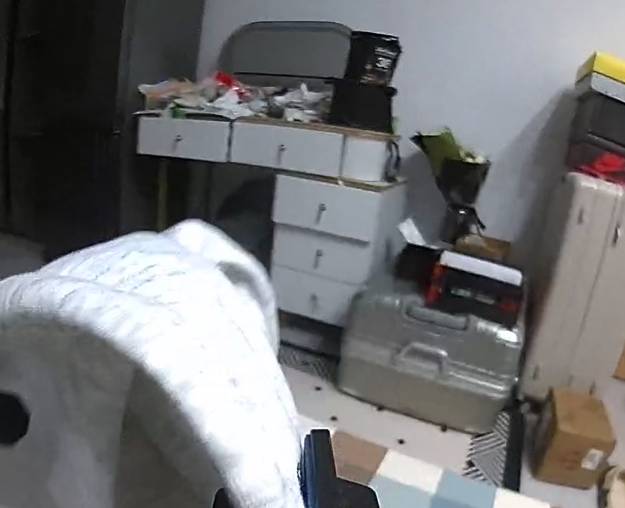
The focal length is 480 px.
<question>Check whether the distance from the camera to the spot at (562,420) is below 0.4 m.
(A) No
(B) Yes</question>
<answer>A</answer>
<question>what is distance between the spot at (485,55) and the spot at (249,21)
(A) 2.03 m
(B) 0.96 m</question>
<answer>B</answer>
<question>Quick one: depth of the spot at (12,107)?
(A) 0.45 m
(B) 1.89 m
(C) 0.22 m
(D) 0.93 m</question>
<answer>B</answer>
<question>i need the depth for the spot at (240,115)
(A) 4.37 m
(B) 1.52 m
(C) 2.58 m
(D) 0.90 m</question>
<answer>B</answer>
<question>Tell me how far into the scene the spot at (485,55) sits, measured from the camera.
(A) 1.56 m
(B) 5.75 m
(C) 3.00 m</question>
<answer>A</answer>
